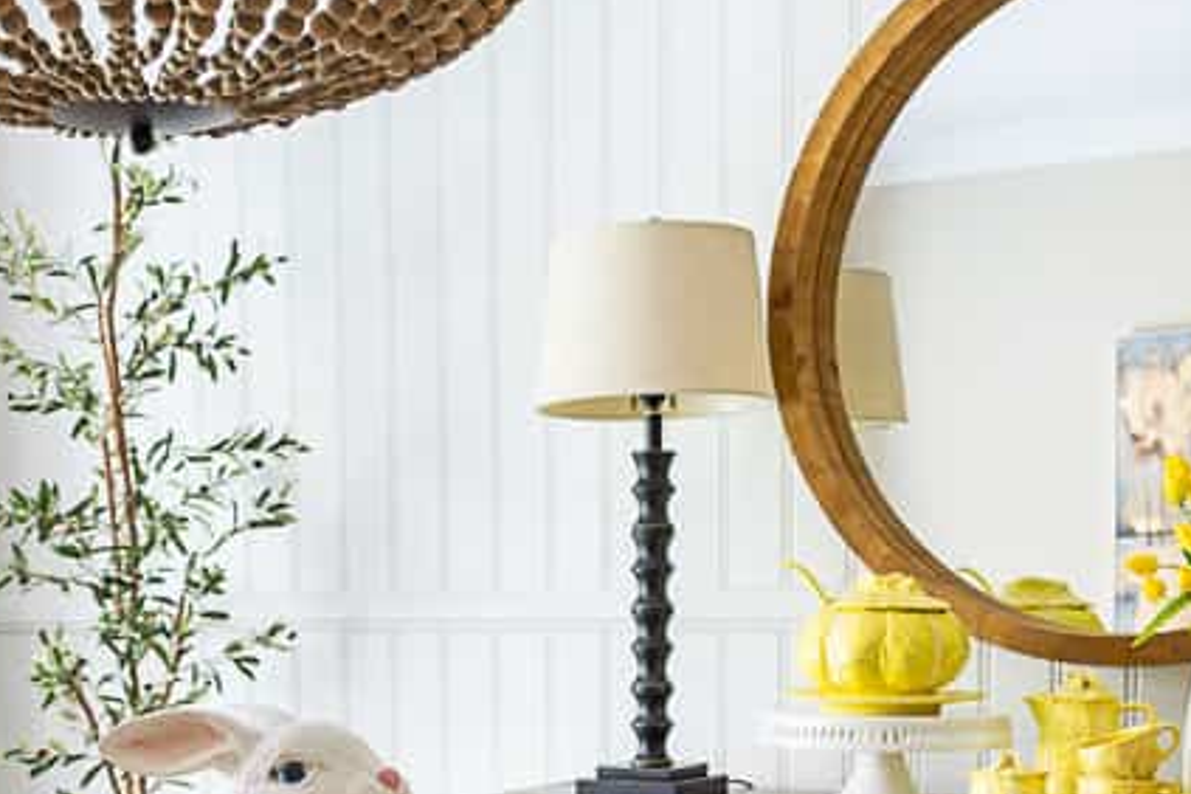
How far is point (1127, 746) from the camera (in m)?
2.717
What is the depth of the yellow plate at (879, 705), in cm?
294.5
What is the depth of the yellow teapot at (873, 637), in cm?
295.9
